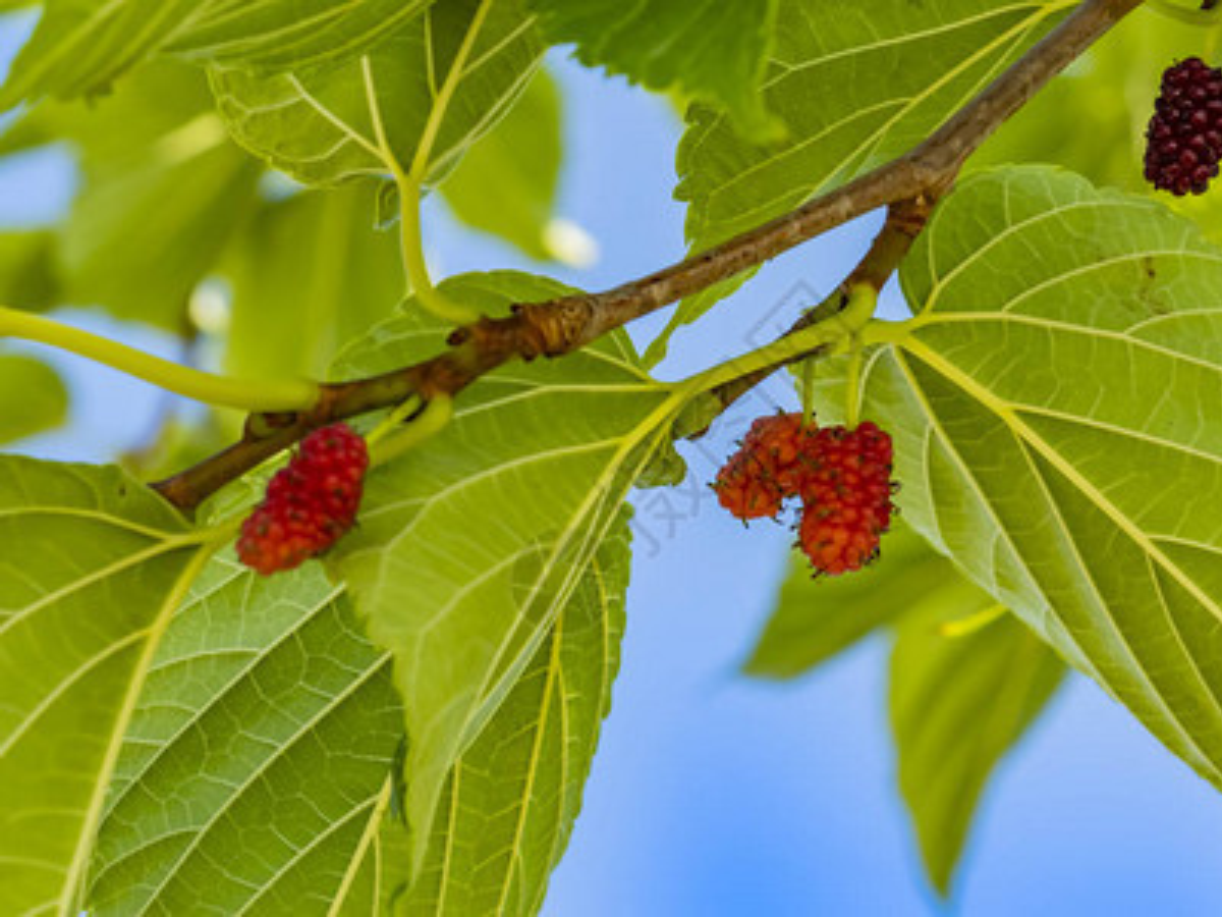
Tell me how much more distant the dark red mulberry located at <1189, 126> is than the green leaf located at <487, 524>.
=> 2.8 inches.
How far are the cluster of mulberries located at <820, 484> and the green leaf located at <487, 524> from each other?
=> 2.0 inches.
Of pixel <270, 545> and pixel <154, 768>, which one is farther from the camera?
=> Pixel <154, 768>.
